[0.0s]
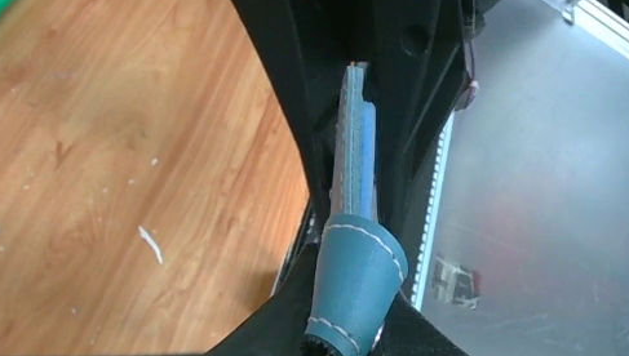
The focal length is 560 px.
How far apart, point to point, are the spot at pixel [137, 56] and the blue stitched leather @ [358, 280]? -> 45.4 cm.
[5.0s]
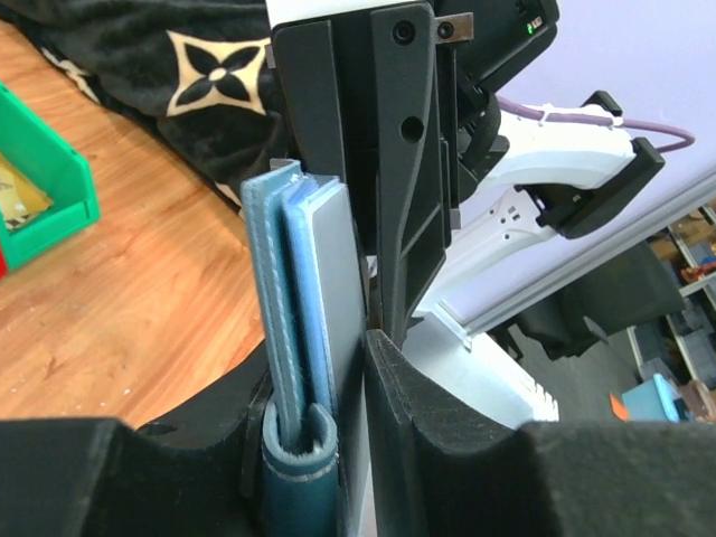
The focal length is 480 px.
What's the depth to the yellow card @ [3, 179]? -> 48.0 cm.
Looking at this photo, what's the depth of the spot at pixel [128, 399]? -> 45.8 cm.
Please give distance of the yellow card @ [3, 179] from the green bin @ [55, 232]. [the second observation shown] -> 9.0 cm.
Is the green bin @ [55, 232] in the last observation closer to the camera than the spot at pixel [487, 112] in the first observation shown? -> Yes.
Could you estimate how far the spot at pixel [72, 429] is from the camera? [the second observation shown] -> 3.2 cm.
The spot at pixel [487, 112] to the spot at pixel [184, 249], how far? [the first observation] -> 39.8 cm.
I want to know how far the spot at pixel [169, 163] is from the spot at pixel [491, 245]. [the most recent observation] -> 45.9 cm.
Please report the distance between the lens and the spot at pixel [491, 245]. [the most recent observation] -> 54.8 cm.
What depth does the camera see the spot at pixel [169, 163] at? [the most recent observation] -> 68.2 cm.
